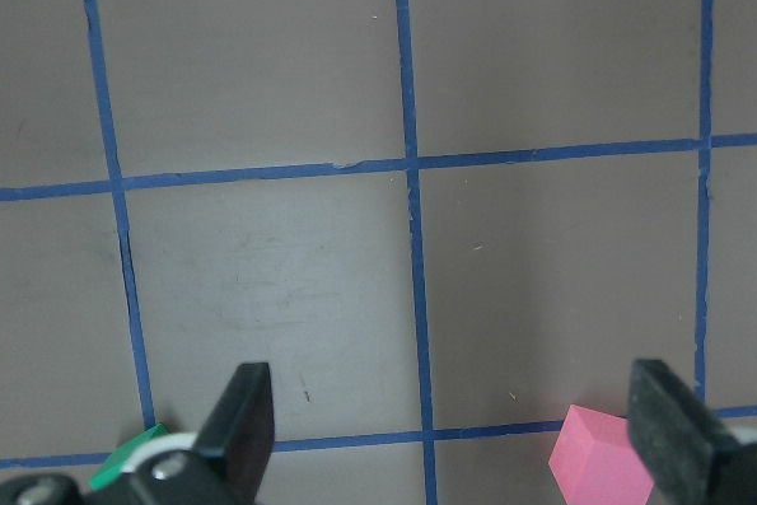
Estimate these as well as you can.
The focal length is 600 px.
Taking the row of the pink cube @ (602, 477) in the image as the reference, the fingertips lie above it.
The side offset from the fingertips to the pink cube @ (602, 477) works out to 133 mm to the right.
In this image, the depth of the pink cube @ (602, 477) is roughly 459 mm.
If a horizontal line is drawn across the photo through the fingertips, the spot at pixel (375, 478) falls below it.
